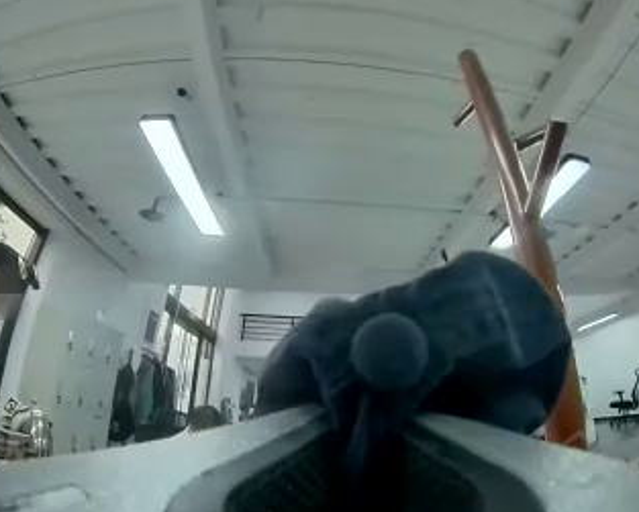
How far is the rack pole at <527, 202> from the spot at pixel <580, 125> (centimeters)? About 221 cm apart.
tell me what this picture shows a gripper's view looking up in a white room, with a dark blue fabric item in front of it, a brown wooden rack on the right, and lockers and hanging clothes in the background.
please estimate depth for the spot at pixel <619, 425>
Report lengths in centimeters. Its depth is about 363 cm.
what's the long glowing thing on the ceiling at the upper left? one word light
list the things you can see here dark blue fabric item, wooden rack, ceiling lights, lockers, hanging clothes, windows, gripper
